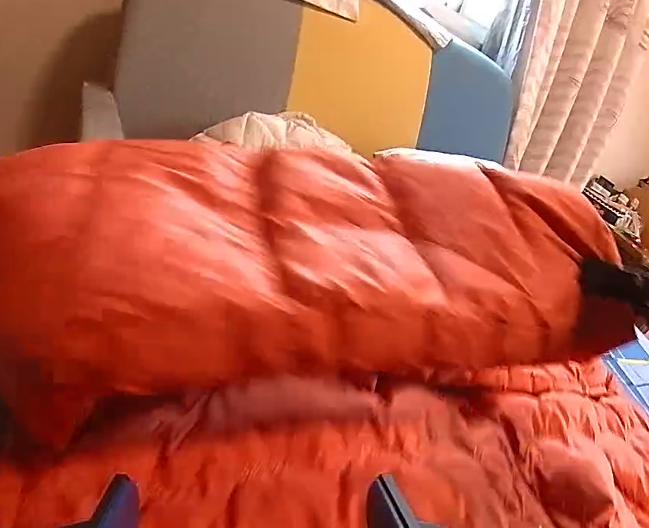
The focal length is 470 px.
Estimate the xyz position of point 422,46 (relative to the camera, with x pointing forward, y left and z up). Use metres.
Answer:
(1.143, -0.273, 0.582)

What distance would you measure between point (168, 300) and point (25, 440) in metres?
0.076

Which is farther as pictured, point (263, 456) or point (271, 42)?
point (271, 42)

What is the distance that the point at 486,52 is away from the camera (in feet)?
4.788

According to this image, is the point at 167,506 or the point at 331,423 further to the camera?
the point at 331,423

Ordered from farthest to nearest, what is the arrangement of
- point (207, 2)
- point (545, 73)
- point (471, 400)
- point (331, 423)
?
point (545, 73) > point (207, 2) > point (471, 400) > point (331, 423)

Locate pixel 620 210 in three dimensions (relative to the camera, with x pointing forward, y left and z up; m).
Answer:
(1.781, -1.302, 0.303)

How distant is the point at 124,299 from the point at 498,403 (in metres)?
0.215

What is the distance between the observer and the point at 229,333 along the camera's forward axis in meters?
0.142

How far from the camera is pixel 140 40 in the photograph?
2.737ft

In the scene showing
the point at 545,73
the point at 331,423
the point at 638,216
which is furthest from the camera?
the point at 638,216

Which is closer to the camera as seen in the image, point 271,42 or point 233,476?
point 233,476

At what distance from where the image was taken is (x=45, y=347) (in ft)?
0.388

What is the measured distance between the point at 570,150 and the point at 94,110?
158.4 cm

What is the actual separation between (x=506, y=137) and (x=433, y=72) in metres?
0.358

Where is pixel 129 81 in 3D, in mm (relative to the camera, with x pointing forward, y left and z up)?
(844, 366, 385)

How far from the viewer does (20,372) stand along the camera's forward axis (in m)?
0.120

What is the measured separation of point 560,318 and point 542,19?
1.464m

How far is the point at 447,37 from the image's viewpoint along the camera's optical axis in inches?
46.70

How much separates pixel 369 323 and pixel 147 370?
75 millimetres

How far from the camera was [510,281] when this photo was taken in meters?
0.196

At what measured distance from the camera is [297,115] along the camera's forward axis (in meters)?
1.025

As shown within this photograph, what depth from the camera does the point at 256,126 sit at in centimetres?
82.4
